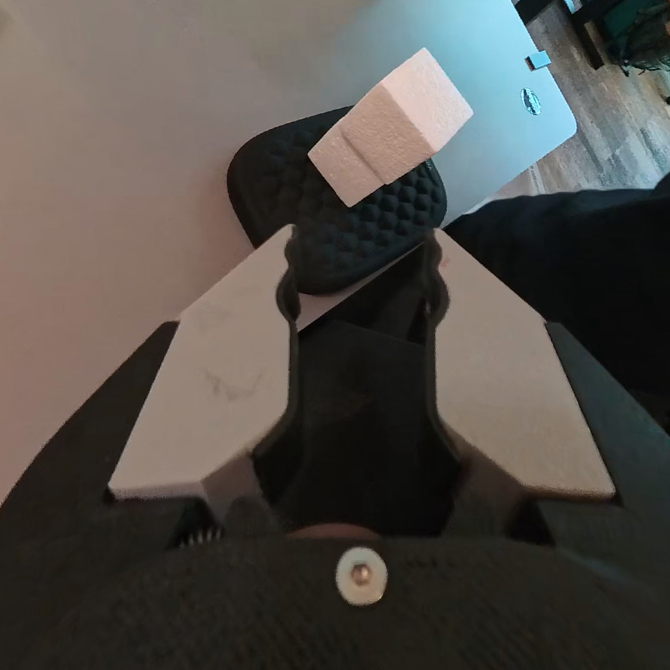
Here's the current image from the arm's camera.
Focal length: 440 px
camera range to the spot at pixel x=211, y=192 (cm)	29
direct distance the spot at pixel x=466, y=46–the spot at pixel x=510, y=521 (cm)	52
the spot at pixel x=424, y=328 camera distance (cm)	33
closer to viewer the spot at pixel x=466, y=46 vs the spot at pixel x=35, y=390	spot at pixel x=35, y=390
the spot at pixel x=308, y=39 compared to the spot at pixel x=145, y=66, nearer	spot at pixel x=145, y=66
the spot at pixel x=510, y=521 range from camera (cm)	7
